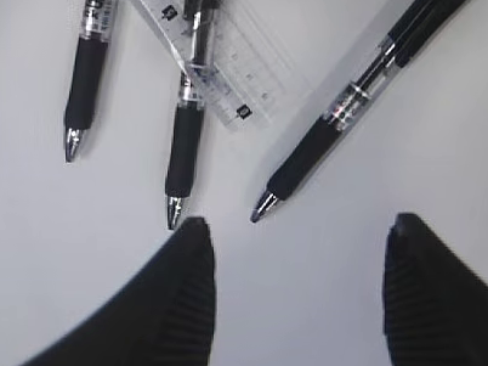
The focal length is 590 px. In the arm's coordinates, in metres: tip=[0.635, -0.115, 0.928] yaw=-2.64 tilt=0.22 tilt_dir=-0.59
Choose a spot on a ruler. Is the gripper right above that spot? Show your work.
Ruler: pixel (249, 82)
Going straight down, the gripper lands at: (322, 93)
Offset right in the image ≈ -0.029 m
Offset up in the image ≈ 0.006 m
Image right, in the arm's axes = (cos(yaw), sin(yaw)) = (cos(-2.64), sin(-2.64)) = (-0.877, -0.481)
Image up, in the arm's axes = (-sin(yaw), cos(yaw)) = (0.481, -0.877)
Move = offset right × image right + offset up × image up = -0.029 × (-0.877, -0.481) + 0.006 × (0.481, -0.877) = (0.028, 0.009) m
New position = tip + move = (0.635, -0.115) + (0.028, 0.009) = (0.663, -0.106) m
Distance to move = √(0.028² + 0.009²) = 0.029 m
Lined up (within 0.02 m)? 0.029 ≥ 0.02, so no
